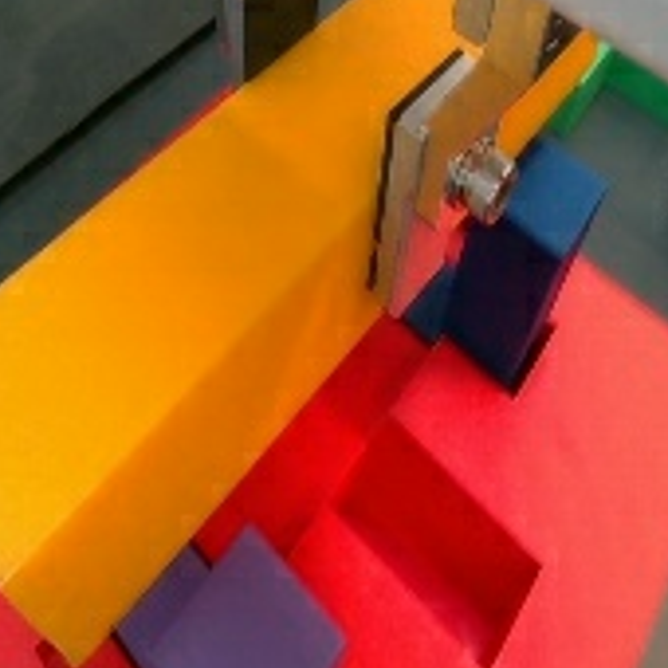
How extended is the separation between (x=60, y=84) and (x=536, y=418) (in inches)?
10.98

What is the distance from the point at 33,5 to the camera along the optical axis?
32.1 centimetres

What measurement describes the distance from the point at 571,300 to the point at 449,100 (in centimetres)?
16.2

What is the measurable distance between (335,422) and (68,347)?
0.138 m

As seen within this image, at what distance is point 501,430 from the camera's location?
8.70 inches

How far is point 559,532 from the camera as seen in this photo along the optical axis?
0.677 ft

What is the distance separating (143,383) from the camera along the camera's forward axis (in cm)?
9.8

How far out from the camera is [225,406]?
0.109 meters

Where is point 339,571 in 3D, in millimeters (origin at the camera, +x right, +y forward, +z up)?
(2, 194, -56)

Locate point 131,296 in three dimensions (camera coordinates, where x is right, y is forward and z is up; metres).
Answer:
(-0.035, 0.106, 0.005)

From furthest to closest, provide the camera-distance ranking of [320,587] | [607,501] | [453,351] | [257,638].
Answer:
[453,351], [607,501], [320,587], [257,638]

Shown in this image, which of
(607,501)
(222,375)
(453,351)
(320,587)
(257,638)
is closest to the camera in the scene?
(222,375)

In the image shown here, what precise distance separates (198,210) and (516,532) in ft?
0.459

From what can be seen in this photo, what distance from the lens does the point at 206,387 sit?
0.102 m

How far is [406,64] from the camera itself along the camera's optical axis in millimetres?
139

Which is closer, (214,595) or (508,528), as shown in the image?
(214,595)

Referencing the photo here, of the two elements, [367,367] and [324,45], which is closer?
[324,45]

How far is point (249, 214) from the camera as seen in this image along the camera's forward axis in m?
0.116

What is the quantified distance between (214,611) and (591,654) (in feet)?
0.408

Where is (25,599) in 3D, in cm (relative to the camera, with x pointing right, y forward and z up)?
(-4.6, 8.8, -3.0)

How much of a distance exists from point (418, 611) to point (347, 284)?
0.098m

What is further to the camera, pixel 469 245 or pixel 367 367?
pixel 367 367

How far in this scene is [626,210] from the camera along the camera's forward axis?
0.353 meters
